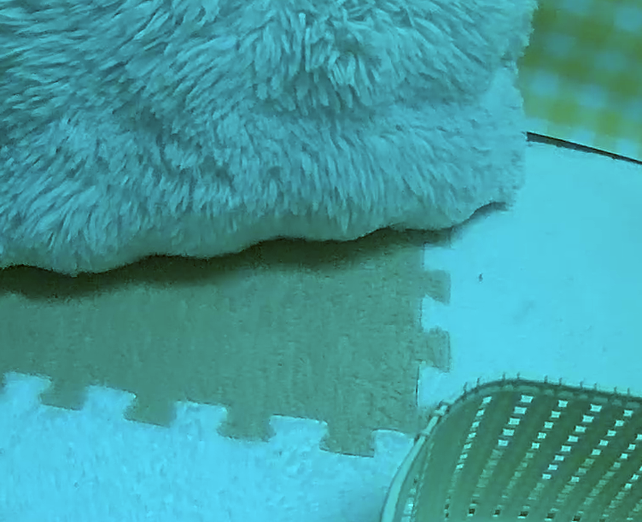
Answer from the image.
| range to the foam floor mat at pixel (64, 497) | 248 mm |
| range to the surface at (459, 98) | 317 mm |
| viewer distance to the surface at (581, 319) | 343 mm |
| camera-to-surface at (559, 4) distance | 391 mm |
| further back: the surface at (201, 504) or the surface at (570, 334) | The surface at (570, 334) |
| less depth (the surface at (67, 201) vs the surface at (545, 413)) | The surface at (545, 413) |
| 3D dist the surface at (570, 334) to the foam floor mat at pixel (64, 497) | 273 mm |
